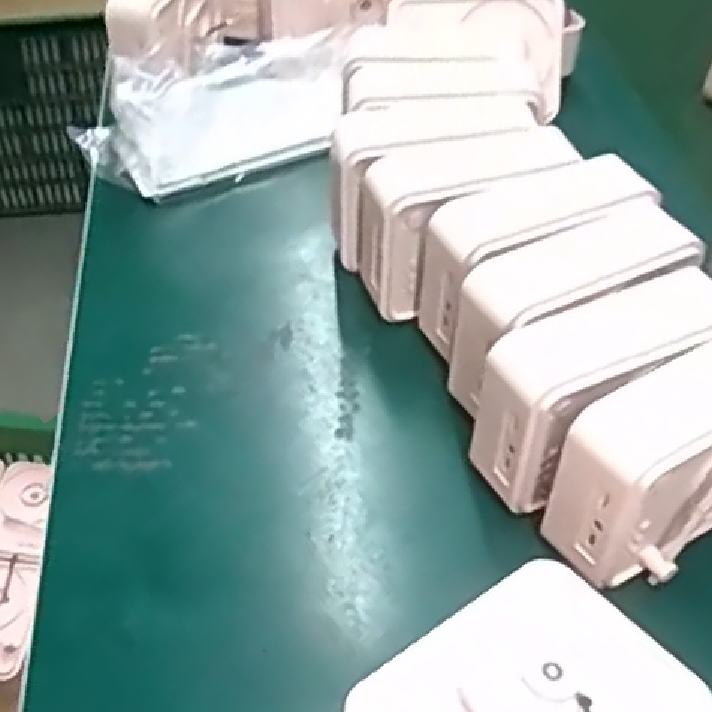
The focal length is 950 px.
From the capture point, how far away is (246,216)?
0.72 metres

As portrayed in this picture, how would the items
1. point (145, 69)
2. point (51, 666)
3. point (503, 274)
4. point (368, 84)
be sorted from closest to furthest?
point (51, 666)
point (503, 274)
point (368, 84)
point (145, 69)

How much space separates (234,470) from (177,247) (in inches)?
8.95

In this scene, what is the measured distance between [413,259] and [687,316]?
0.17 m

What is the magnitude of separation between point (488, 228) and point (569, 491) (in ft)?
0.50

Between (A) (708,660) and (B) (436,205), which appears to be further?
(B) (436,205)

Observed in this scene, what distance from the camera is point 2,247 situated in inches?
77.09

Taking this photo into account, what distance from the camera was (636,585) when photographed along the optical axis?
1.561 feet

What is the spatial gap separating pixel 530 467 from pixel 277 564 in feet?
0.44

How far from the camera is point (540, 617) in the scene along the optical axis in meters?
0.41

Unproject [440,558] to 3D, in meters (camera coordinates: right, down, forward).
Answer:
(0.043, 0.103, 0.484)

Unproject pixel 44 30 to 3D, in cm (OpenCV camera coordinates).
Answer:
(-56.1, -58.2, 171.5)

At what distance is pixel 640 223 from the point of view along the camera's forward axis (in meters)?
0.53

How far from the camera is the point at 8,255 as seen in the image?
1965 millimetres

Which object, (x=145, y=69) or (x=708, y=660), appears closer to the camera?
(x=708, y=660)

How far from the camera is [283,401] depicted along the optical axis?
558mm

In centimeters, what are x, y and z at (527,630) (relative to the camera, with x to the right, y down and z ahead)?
(7.3, 11.8, 40.9)

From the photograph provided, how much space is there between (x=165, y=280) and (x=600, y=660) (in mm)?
385

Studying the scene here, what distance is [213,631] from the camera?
0.45 meters

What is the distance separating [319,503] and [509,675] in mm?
151

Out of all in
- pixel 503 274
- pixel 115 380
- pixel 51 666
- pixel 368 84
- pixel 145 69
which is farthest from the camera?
pixel 145 69

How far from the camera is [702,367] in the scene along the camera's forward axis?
0.45 metres
